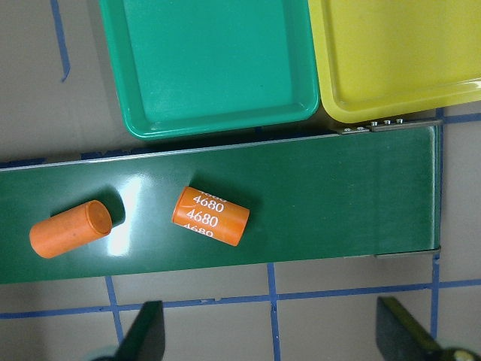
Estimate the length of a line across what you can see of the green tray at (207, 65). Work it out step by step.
Actual span ≈ 24.7 cm
Opposite edges: (113, 71), (313, 46)
Apparent span = √((313 − 113)² + (71 − 46)²) = 202 px
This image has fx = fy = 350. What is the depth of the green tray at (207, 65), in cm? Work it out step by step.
Depth = focal length × actual span ÷ apparent span = 350 × 24.7 ÷ 202 = 42.8 cm
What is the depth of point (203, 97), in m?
0.459
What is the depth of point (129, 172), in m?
0.420
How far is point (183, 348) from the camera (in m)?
0.553
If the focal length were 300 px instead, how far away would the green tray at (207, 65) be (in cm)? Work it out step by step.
Depth = focal length × actual span ÷ apparent span = 300 × 24.7 ÷ 202 = 36.7 cm
